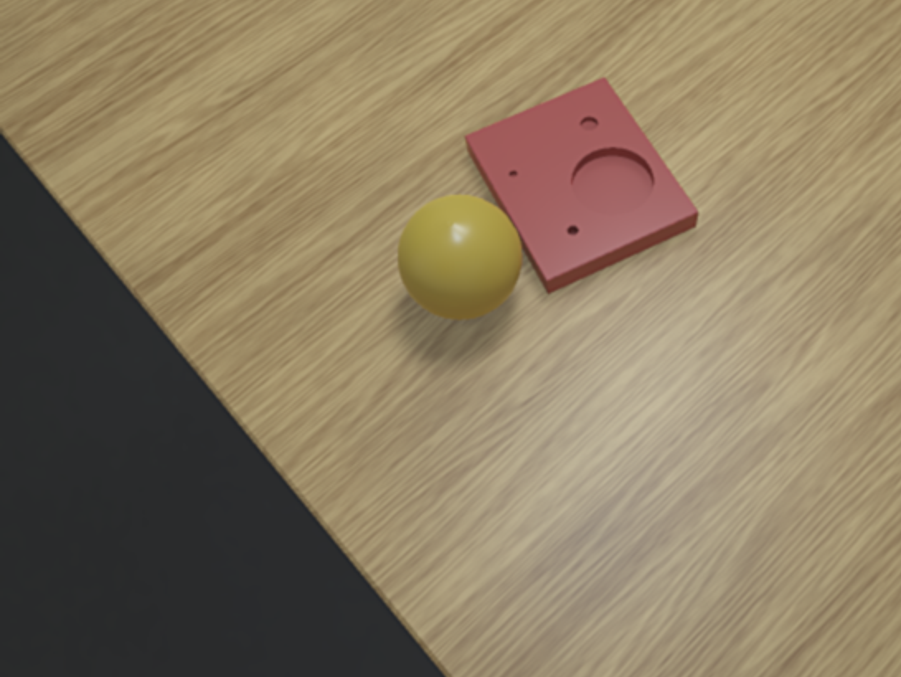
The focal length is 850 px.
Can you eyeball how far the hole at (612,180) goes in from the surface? 0.7 centimeters
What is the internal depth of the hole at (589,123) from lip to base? 0.4 centimeters
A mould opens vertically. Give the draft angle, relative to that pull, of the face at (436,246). 66 degrees
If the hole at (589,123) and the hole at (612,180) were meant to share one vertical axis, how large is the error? 3.7 centimeters
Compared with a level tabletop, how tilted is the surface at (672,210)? 0 degrees
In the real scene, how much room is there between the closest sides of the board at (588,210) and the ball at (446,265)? 0.8 centimeters
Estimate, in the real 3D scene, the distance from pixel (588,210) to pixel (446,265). 8.7 centimeters
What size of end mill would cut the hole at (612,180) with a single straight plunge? 4.1 centimeters
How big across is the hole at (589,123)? 0.9 centimeters
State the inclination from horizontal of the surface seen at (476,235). 24 degrees
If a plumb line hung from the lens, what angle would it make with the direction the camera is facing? 27 degrees
